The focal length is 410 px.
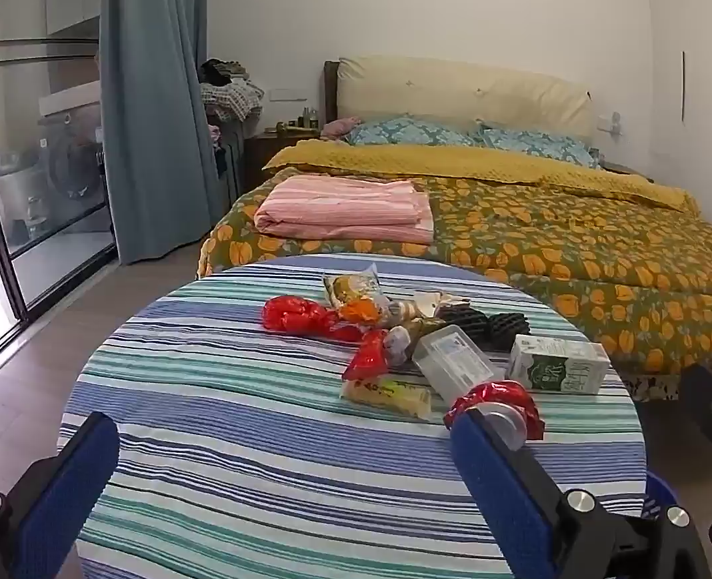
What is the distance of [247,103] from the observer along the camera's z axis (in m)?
2.243

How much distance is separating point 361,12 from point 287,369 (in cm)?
253.7

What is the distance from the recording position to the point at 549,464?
33.3cm

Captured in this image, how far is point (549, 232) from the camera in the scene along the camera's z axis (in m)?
0.890

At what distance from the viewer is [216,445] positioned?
338 millimetres

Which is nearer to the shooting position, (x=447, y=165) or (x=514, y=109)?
(x=447, y=165)

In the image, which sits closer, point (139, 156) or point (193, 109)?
point (139, 156)

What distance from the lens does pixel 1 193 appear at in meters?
1.704

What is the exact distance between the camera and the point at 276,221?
783mm

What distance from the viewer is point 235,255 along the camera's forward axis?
0.751 meters

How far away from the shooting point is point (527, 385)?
43.1cm

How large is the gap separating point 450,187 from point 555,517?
1.190 meters

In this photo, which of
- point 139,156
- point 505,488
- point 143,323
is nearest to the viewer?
point 505,488

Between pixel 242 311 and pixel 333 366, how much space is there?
0.572 ft

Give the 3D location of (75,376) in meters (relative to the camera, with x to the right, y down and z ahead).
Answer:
(-0.897, 0.282, 1.075)

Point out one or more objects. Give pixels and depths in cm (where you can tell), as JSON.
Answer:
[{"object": "crushed red can", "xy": [502, 395], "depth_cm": 34.4}, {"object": "round tabletop", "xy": [259, 499], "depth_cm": 29.2}, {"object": "green-and-white milk carton", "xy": [560, 369], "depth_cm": 41.6}, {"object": "clear plastic bottle", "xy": [453, 361]}, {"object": "bed", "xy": [585, 239], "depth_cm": 86.7}]

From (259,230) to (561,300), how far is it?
600 mm

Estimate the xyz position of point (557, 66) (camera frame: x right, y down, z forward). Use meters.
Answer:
(1.392, -1.447, 2.169)
